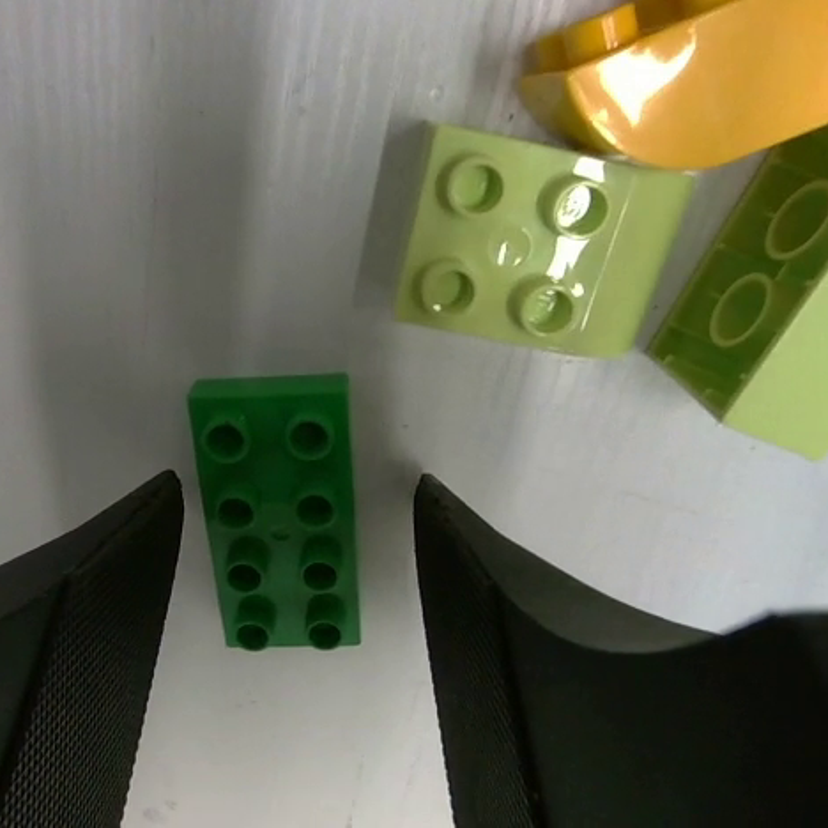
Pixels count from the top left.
### After rotating the image 180 degrees, would the lego at (271, 434) be shown lower than the small green square brick at (538, 248)?
no

### Splitting the photo down the middle, which half would be safe to throw away if the lego at (271, 434) is needed, left or right?
right

### If something were placed exactly halfway between the small green square brick at (538, 248) and the lego at (271, 434), would it appear to the left of the small green square brick at (538, 248)?
yes

